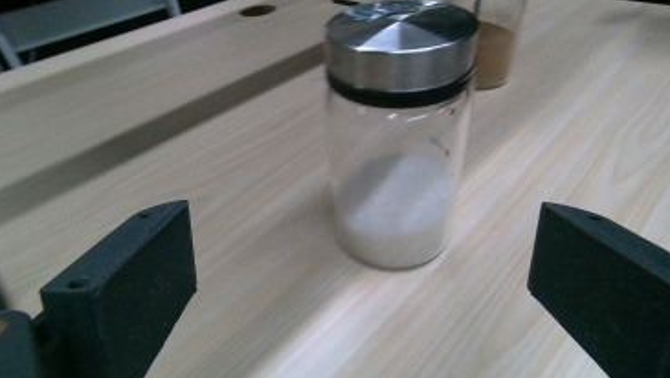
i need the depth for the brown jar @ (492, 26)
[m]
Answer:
0.363
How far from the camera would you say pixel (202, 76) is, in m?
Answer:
0.447
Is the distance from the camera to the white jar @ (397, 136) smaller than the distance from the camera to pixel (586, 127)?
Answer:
Yes
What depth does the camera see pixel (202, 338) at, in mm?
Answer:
204
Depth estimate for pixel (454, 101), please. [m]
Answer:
0.183
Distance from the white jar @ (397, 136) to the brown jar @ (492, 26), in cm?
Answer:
24.5
